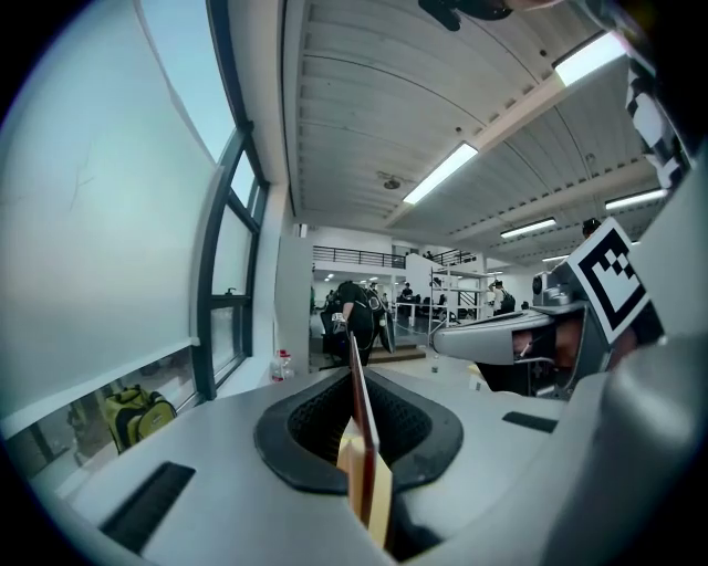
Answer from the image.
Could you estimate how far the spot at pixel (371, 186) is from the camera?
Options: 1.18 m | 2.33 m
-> 2.33 m
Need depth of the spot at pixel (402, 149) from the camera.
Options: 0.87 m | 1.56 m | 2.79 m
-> 1.56 m
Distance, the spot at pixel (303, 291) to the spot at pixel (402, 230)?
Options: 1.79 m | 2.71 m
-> 2.71 m
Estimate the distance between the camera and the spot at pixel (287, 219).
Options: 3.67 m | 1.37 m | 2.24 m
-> 2.24 m
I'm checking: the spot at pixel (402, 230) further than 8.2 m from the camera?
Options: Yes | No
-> No
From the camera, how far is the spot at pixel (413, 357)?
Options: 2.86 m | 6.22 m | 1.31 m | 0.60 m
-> 2.86 m
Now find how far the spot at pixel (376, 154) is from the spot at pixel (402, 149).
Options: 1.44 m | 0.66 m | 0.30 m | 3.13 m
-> 0.30 m
